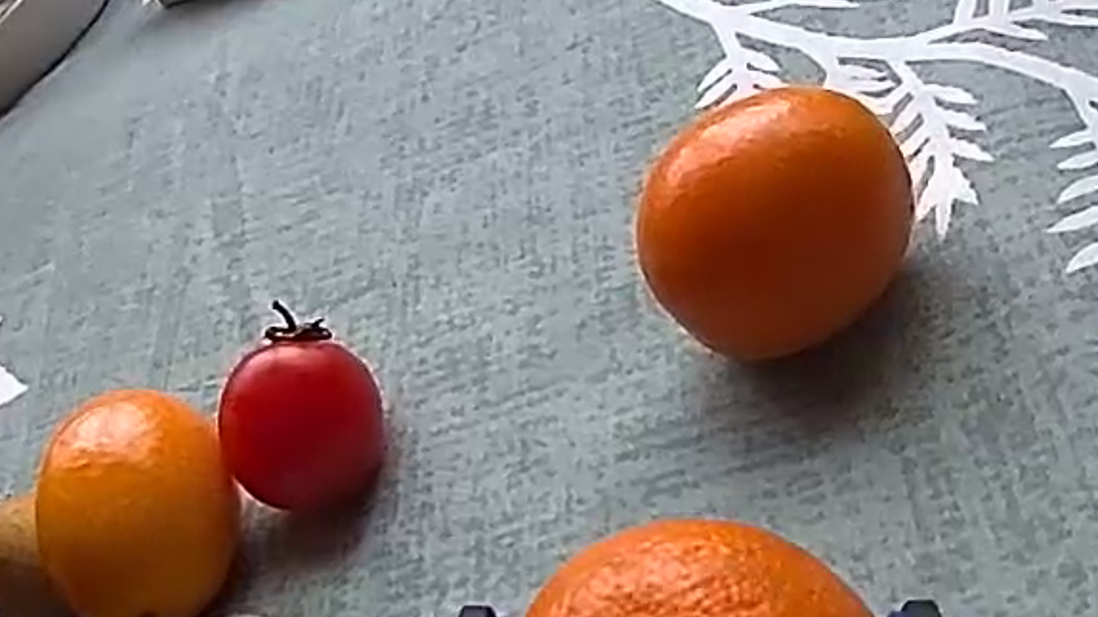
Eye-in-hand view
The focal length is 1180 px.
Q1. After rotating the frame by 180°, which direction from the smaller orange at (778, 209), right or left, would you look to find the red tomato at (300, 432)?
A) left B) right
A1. B

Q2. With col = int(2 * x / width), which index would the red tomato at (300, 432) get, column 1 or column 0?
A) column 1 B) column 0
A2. B

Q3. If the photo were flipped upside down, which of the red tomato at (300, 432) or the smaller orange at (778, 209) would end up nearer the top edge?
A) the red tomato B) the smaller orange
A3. A

